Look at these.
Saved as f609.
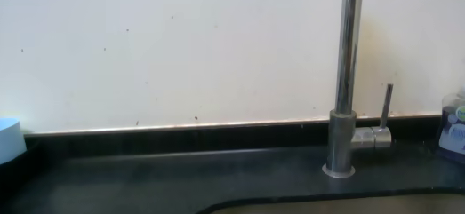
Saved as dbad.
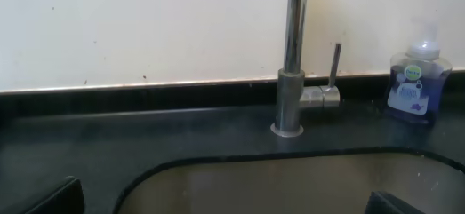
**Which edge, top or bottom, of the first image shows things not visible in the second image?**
top

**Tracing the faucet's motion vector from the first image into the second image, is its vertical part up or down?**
up

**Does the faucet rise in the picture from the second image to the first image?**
no

